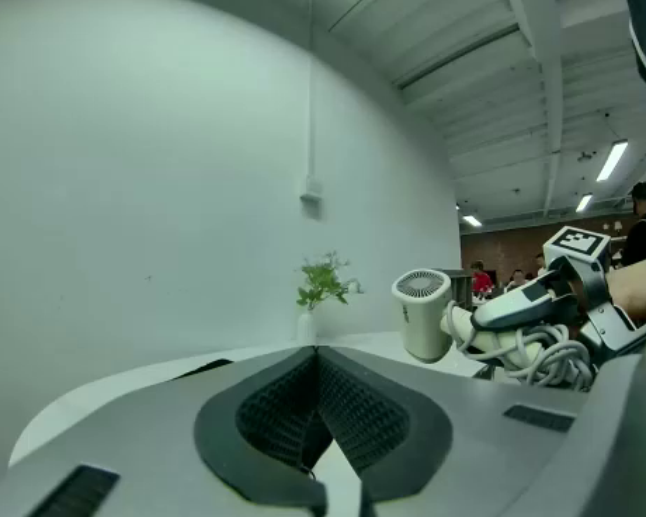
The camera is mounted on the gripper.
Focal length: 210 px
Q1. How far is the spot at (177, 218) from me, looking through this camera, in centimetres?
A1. Depth: 54.9 cm.

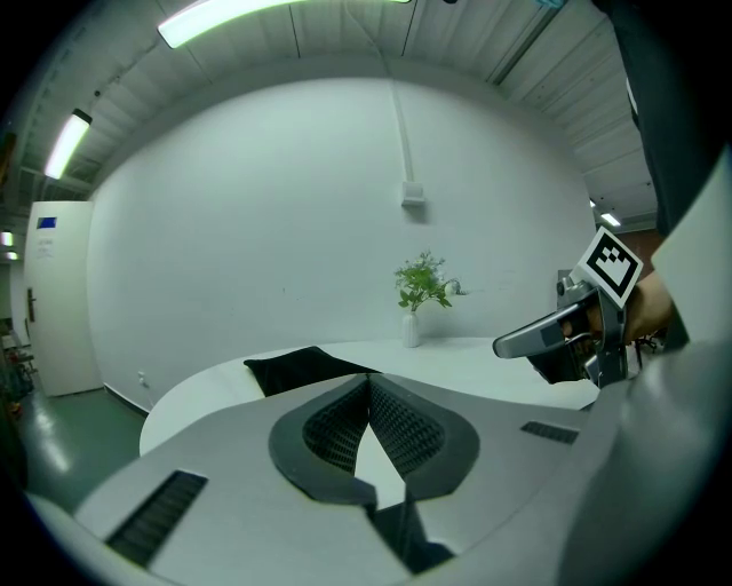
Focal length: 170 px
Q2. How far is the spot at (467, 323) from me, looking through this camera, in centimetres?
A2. Depth: 72.1 cm.

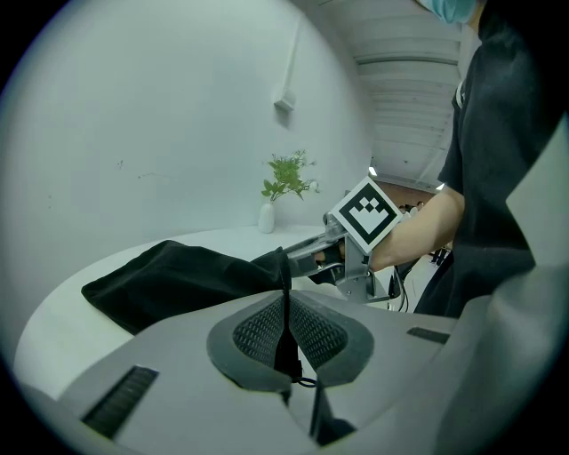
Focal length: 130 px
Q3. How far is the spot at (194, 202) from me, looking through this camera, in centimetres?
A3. Depth: 39.4 cm.

